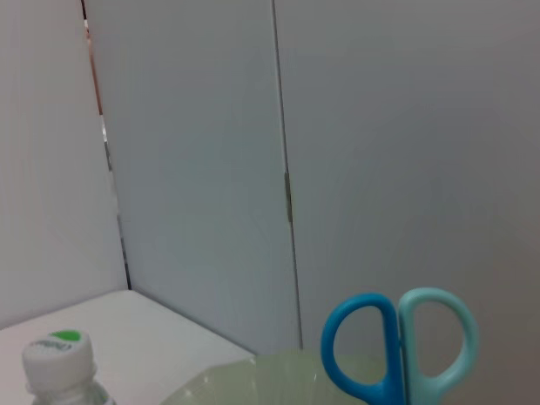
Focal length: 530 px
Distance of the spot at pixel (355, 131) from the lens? 16.4 inches
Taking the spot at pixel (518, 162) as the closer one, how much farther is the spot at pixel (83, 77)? 16.9 inches
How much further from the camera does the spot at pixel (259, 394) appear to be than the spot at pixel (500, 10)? 5.4 inches
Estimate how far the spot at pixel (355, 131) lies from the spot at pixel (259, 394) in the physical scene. 9.2 inches
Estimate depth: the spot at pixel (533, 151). 12.6 inches
